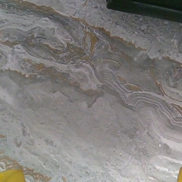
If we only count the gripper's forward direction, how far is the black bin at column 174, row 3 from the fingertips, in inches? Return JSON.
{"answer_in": 3.7}
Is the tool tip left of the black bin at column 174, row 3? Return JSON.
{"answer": true}
